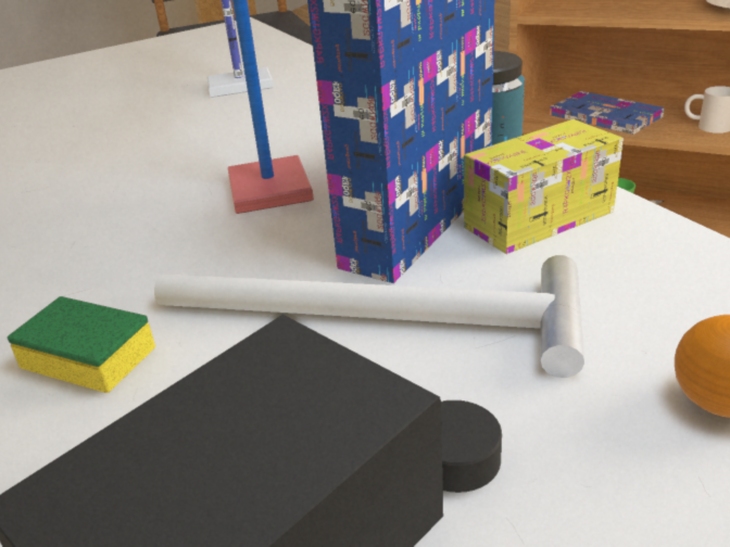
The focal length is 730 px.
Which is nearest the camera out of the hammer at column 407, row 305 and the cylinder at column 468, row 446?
the cylinder
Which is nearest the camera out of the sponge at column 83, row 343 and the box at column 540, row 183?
the sponge
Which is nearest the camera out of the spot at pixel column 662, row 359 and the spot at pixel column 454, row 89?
the spot at pixel column 662, row 359
